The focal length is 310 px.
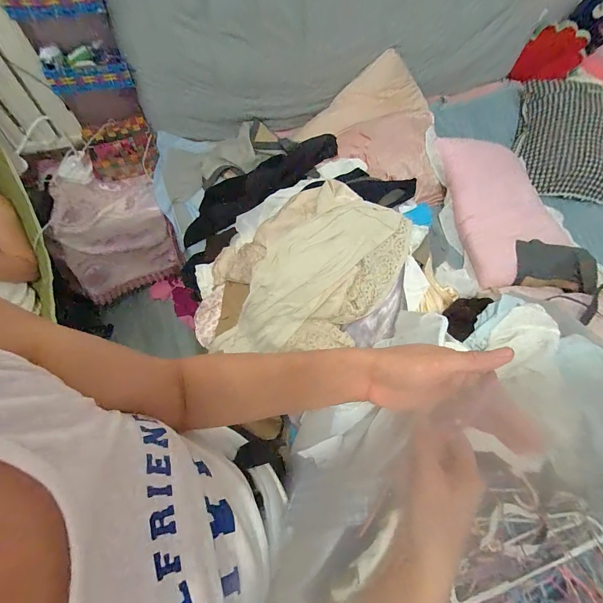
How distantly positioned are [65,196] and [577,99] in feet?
7.199

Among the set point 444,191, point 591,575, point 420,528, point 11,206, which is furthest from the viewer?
point 444,191

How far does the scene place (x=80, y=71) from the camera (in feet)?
3.297

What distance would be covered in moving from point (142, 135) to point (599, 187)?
1.897 metres

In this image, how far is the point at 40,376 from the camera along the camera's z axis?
18.3 centimetres

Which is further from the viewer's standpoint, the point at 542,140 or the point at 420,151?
the point at 542,140

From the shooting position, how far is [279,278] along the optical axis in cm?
80.6

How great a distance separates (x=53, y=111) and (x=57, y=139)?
0.328 ft

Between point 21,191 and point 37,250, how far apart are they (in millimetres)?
197

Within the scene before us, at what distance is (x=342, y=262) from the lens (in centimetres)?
77.4

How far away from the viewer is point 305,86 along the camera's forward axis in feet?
4.566

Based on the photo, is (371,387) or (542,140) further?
(542,140)

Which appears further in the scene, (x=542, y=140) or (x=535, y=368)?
(x=542, y=140)

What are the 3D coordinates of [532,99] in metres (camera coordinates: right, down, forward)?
(1.089, -0.954, 1.455)

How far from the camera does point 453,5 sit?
54.32 inches

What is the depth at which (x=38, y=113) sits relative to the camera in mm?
1043

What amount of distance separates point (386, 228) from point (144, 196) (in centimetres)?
92.3

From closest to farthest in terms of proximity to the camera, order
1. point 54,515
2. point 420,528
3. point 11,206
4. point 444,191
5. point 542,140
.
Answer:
point 54,515
point 420,528
point 11,206
point 444,191
point 542,140

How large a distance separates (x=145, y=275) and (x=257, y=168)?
29.57 inches

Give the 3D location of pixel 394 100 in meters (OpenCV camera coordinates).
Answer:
(0.407, -0.874, 1.344)

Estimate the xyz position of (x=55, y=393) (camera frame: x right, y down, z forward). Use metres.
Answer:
(-0.147, 0.055, 0.185)

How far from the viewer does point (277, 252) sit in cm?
82.8

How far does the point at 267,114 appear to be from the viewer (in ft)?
4.559
